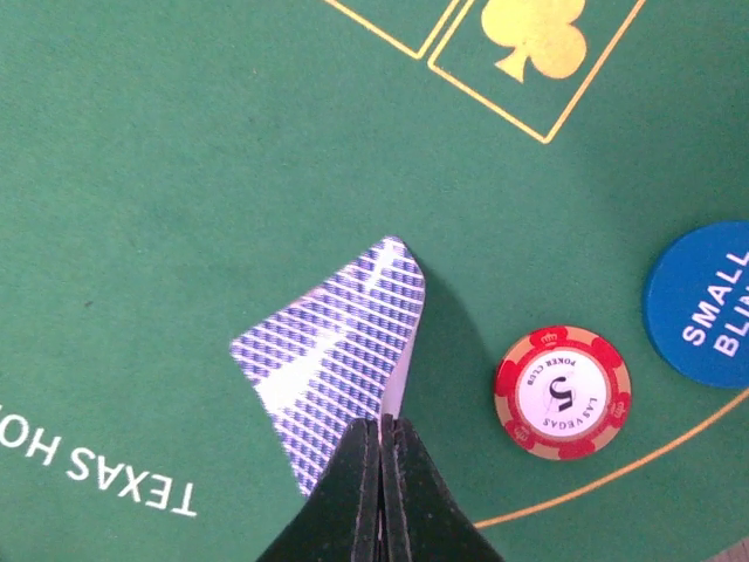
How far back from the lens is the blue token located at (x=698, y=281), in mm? I'd estimate 130 millimetres.
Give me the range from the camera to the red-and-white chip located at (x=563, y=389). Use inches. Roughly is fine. Roughly 5 inches from the viewpoint.
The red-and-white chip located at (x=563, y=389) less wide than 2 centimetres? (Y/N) N
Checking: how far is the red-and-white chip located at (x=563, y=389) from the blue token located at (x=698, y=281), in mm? Roughly 49 millimetres.
